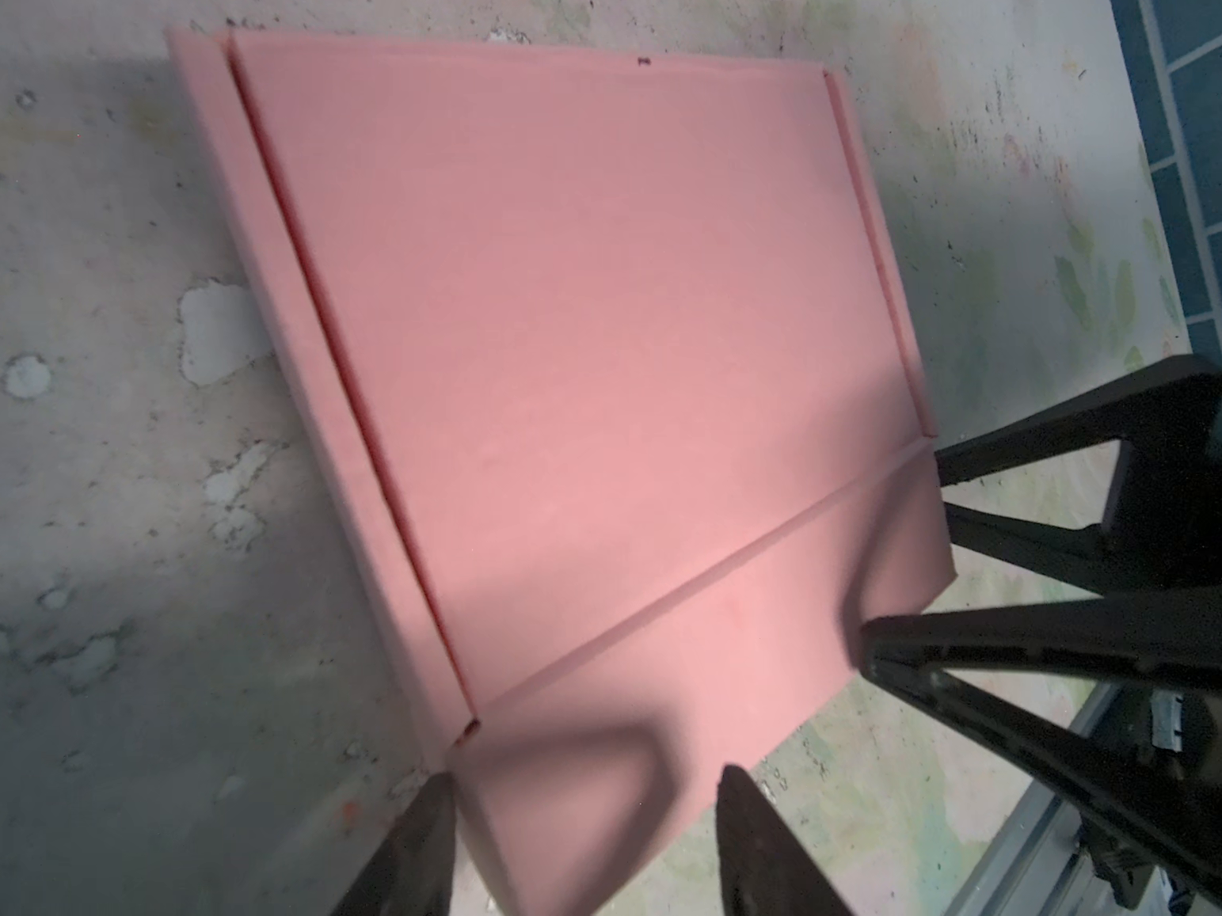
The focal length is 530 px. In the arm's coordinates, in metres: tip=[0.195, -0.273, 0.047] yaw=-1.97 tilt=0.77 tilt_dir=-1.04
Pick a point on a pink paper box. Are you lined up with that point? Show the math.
Pink paper box: pixel (569, 257)
Spot straight below the gripper: (578, 794)
Gap right in the picture ≈ -0.004 m
Gap up in the picture ≈ 0.091 m
Picture right, in the arm's axes = (cos(yaw), sin(yaw)) = (cos(-1.97), sin(-1.97)) = (-0.389, -0.921)
Picture up, in the arm's axes = (-sin(yaw), cos(yaw)) = (0.921, -0.389)
Move = gap right × picture right + gap up × picture up = -0.004 × (-0.389, -0.921) + 0.091 × (0.921, -0.389) = (0.085, -0.032) m
Goal = tip + move = (0.195, -0.273) + (0.085, -0.032) = (0.280, -0.305) m
Length of the move = √(0.085² + (-0.032)²) = 0.091 m
Lined up (within 0.02 m)? 0.091 ≥ 0.02, so no
